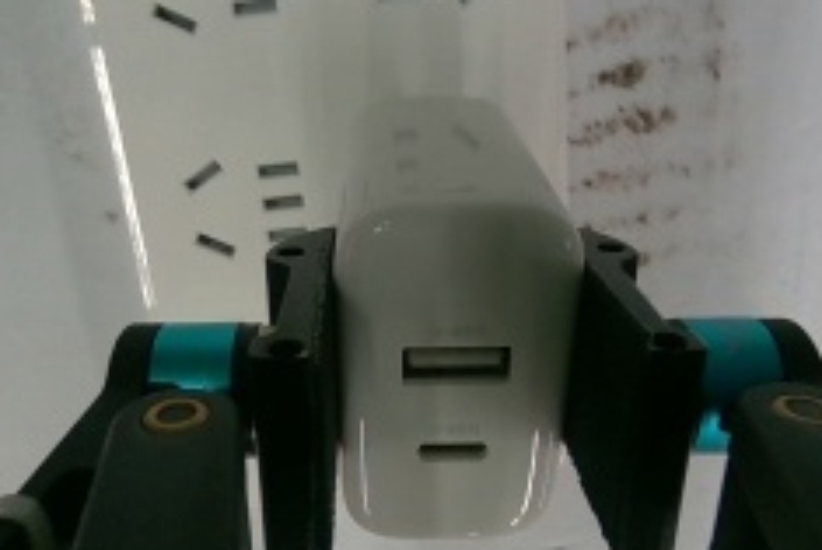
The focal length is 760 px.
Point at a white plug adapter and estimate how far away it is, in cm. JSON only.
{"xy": [456, 243], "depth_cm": 9.2}
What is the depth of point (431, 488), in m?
0.109
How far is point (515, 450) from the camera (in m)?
0.105
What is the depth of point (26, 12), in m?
0.156
